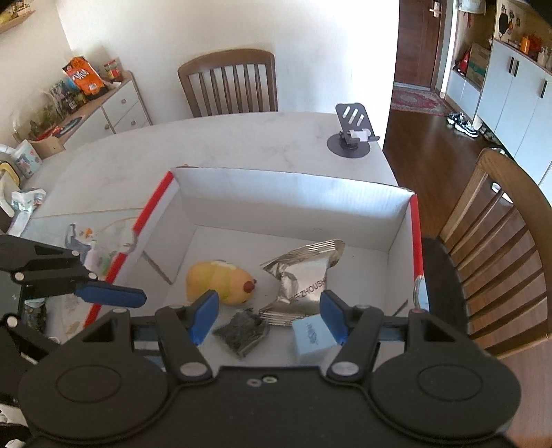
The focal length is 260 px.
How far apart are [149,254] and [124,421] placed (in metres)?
0.255

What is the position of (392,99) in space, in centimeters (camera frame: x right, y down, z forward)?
(117.6, -133.1, 204.4)

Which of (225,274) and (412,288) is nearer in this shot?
(412,288)

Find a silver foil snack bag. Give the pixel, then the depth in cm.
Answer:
[303,275], 25.8 cm

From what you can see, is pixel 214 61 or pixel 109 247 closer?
pixel 109 247

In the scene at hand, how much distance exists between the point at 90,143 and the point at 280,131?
61.6 centimetres

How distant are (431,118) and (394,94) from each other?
1.634 ft

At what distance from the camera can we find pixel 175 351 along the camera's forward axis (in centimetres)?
6.4

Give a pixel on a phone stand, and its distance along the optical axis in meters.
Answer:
(351, 138), 0.386 meters

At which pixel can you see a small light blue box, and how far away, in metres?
[312,335], 0.194 metres

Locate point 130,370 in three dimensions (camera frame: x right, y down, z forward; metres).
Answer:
(-0.035, 0.033, 0.050)

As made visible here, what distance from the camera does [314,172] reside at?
1.370 ft

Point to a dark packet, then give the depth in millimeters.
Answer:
(243,332), 240 millimeters

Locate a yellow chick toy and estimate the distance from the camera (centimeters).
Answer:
(218, 282), 26.4 centimeters

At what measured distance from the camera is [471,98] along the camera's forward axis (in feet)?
5.228

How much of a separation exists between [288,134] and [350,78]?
0.818 meters

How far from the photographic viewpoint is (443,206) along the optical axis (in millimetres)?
1281

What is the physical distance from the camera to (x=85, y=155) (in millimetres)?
590

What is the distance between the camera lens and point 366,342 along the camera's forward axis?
69 mm

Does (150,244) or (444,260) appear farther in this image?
(444,260)

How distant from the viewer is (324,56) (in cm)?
93.3

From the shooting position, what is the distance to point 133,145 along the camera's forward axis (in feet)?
1.826
